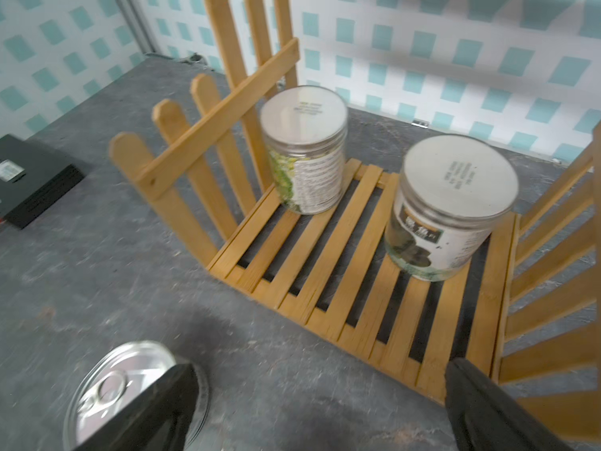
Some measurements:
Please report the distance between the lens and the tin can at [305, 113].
Relative to the camera, the tin can at [305, 113] sits at a depth of 25.7 centimeters.
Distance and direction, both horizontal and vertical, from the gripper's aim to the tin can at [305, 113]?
The horizontal and vertical correction to target the tin can at [305, 113] is 1.6 centimeters left and 6.7 centimeters up.
